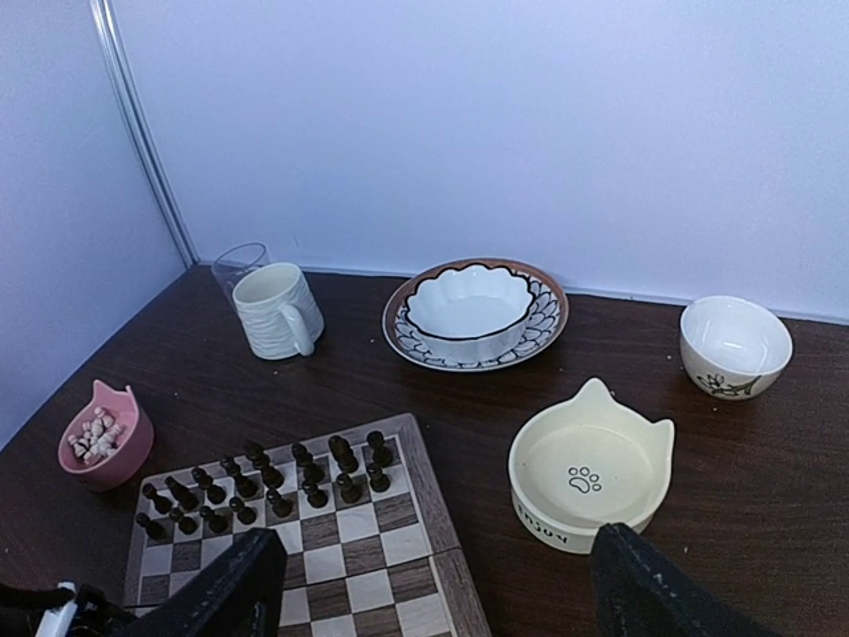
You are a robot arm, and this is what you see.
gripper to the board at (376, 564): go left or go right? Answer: left
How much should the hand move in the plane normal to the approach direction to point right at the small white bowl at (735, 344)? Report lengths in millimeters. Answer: right by 312 millimeters, down by 98 millimeters
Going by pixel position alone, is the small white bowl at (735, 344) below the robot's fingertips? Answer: no
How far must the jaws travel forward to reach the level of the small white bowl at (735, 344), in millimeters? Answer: about 286 millimeters
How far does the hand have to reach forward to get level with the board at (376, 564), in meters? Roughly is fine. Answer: about 0.13 meters
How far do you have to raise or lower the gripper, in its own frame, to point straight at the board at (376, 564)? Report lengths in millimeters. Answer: down by 192 millimeters
